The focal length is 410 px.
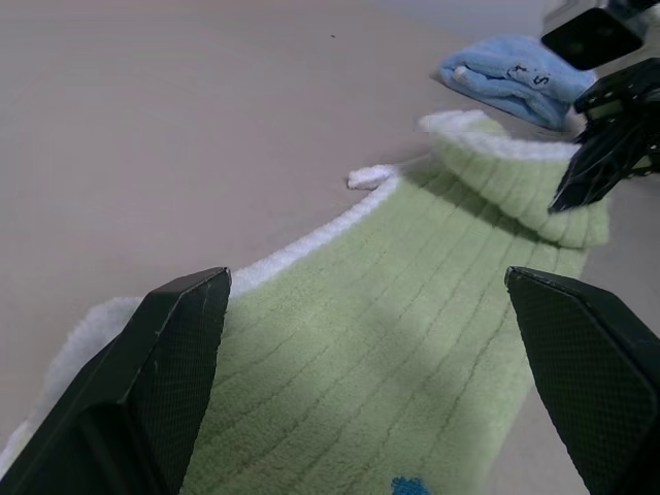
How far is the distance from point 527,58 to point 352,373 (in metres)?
0.445

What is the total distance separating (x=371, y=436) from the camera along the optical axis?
133 millimetres

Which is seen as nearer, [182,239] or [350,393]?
[350,393]

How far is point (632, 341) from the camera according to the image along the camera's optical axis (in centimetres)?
6.3

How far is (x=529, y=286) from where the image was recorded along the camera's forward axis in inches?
3.66

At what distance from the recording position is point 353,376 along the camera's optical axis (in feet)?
0.490

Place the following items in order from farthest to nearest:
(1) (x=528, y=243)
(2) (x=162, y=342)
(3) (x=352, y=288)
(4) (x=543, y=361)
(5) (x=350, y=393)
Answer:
(1) (x=528, y=243) > (3) (x=352, y=288) > (5) (x=350, y=393) > (4) (x=543, y=361) > (2) (x=162, y=342)

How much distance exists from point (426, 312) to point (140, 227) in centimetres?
13.9

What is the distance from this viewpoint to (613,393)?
6.4 cm

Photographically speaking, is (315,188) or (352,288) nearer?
(352,288)

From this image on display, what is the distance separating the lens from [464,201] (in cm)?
25.8

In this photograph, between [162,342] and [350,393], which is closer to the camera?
[162,342]

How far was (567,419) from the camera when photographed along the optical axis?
0.076 metres

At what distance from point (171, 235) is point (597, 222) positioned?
0.239m

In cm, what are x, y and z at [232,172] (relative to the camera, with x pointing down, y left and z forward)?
(-4.6, 5.8, 24.3)

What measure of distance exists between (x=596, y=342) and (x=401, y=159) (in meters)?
0.244

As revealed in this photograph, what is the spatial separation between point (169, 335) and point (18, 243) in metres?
0.149

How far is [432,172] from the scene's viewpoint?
0.277 metres

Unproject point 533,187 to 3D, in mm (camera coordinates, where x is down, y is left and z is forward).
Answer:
(-35, -114, 227)

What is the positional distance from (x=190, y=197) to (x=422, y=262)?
12.7cm

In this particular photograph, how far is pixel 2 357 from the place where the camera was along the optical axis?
0.434 ft

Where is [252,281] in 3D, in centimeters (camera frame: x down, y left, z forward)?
(1.4, 3.3, 17.4)

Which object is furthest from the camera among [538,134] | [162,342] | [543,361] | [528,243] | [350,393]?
[538,134]
